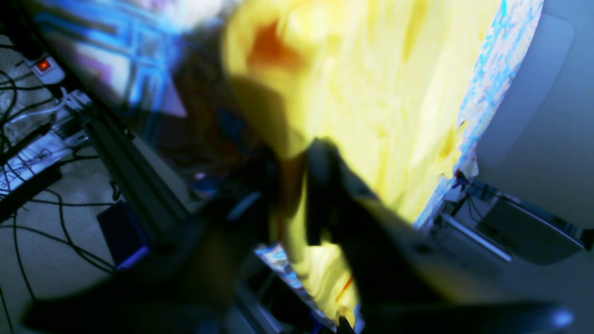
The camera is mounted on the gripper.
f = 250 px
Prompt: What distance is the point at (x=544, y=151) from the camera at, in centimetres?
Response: Roughly 76.2 cm.

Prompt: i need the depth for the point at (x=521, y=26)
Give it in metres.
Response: Roughly 0.459 m.

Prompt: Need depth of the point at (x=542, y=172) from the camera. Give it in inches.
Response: Roughly 31.7 in.

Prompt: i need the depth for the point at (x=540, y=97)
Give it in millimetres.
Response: Roughly 681 mm.

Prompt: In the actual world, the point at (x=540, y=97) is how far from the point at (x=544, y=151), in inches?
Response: Roughly 7.3 in.

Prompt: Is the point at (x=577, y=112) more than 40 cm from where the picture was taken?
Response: Yep.

